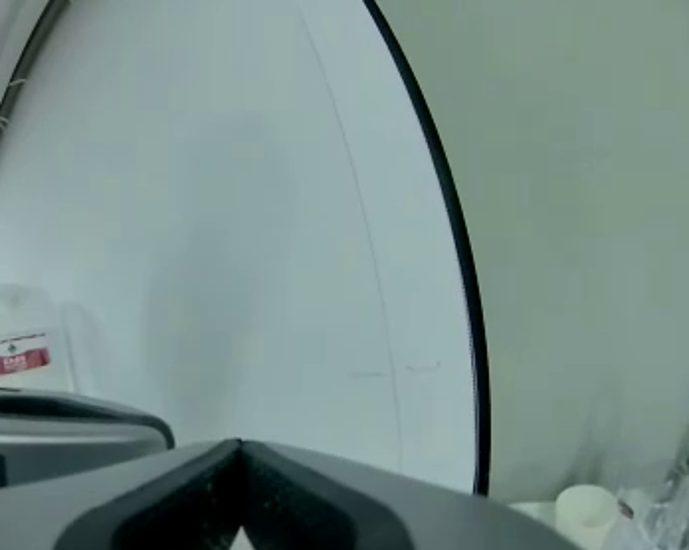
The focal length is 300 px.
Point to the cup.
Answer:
[587, 509]

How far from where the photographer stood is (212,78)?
455 mm

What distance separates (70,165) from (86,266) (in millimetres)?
353

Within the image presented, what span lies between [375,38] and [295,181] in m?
0.235

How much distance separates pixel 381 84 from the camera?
0.375m

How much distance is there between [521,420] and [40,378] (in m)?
1.120

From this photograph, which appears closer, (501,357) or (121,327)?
(501,357)

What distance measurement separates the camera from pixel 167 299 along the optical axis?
1.632 feet

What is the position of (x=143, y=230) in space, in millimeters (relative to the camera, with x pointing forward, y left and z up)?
(518, 404, 100)

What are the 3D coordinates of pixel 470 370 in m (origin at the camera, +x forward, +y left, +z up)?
(0.346, -0.151, -0.109)

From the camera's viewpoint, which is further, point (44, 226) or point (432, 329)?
point (44, 226)

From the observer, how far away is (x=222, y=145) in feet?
1.476

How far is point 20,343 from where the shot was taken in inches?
18.91

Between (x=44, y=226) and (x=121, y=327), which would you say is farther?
(x=44, y=226)

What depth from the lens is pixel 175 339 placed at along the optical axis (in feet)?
1.617

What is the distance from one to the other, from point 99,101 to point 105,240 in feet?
1.364

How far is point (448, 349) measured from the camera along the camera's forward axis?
35.4 centimetres

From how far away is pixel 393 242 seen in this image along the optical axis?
37.5 centimetres
